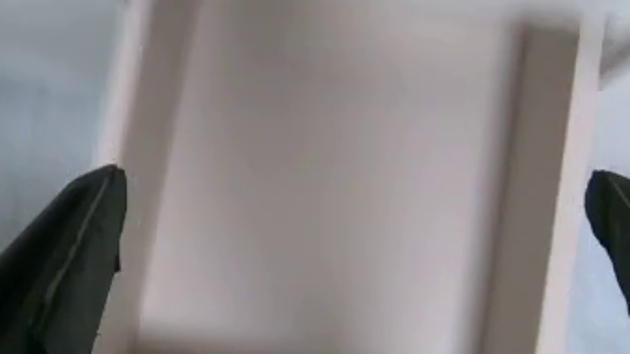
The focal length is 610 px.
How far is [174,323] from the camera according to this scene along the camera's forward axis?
56.9cm

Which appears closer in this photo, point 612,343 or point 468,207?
point 468,207

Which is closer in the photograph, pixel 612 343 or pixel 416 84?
pixel 416 84

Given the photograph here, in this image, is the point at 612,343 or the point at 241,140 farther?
the point at 612,343

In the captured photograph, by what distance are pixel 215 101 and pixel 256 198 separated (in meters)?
0.102

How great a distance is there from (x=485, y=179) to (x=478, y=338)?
153 mm

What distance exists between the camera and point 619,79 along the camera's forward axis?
541mm

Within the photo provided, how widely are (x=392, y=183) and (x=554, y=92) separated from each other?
17.5 centimetres

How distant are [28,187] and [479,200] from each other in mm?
731

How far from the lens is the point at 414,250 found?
0.591 m

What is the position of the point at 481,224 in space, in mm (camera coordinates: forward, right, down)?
(591, 163, 47)

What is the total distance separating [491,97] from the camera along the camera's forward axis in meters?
0.603

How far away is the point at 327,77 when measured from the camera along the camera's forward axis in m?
0.607

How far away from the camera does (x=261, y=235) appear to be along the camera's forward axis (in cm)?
59.0

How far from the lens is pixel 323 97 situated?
60.6cm

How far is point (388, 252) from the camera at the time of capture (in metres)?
0.591

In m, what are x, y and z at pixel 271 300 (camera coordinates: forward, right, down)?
(0.577, -0.041, 0.119)

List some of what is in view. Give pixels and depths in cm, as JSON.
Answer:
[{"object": "open empty drawer", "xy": [541, 278], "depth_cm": 46.8}]
